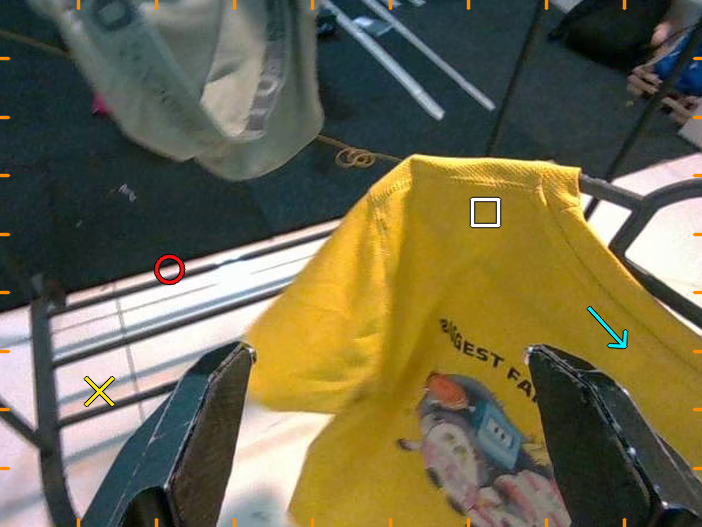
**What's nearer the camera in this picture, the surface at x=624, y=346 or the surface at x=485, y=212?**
the surface at x=624, y=346

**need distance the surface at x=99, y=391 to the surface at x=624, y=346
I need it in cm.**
roughly 89.5 cm

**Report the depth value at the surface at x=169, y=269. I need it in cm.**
roughly 107.2 cm

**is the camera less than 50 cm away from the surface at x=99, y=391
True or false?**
false

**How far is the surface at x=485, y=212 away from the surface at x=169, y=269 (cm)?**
roughly 92.2 cm

